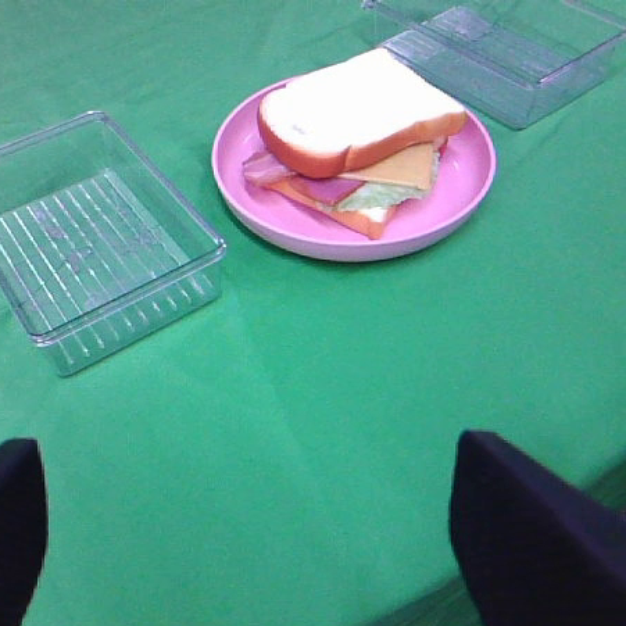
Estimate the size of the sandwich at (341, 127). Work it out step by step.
Real size ~ 14.1 cm
Opposite edges: (270, 92), (436, 175)
Size in the image = sqrt((436 - 270)**2 + (175 - 92)**2) = 186 px
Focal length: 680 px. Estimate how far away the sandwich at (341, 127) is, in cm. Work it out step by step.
Distance from the camera = focal length * real size / size in the image = 680 * 14.1 / 186 = 51.5 cm
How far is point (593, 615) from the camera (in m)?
0.08
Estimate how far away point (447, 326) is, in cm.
44.3
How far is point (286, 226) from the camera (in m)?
0.51
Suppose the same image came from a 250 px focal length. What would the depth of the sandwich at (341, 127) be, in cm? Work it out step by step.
Distance from the camera = focal length * real size / size in the image = 250 * 14.1 / 186 = 19.0 cm
